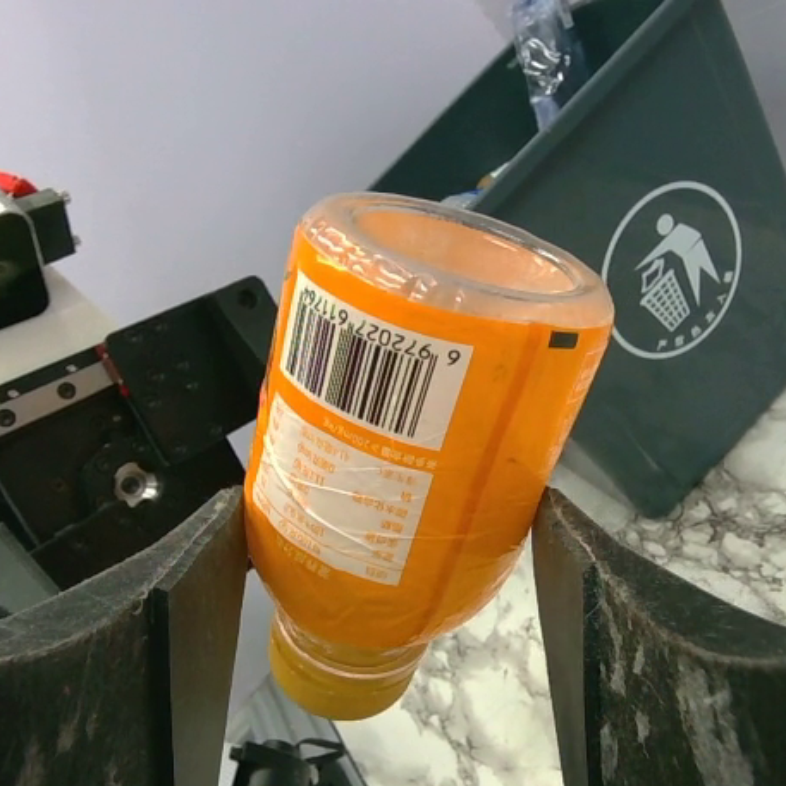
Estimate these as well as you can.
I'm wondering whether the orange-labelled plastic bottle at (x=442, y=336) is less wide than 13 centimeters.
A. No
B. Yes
B. Yes
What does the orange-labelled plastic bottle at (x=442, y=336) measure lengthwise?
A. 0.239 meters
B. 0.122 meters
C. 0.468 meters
B. 0.122 meters
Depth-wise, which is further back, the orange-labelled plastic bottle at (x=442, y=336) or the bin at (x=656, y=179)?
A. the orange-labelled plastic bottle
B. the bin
B. the bin
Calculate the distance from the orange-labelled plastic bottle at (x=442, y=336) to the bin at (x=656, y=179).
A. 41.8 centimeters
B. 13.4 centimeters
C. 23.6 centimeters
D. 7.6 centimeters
A. 41.8 centimeters
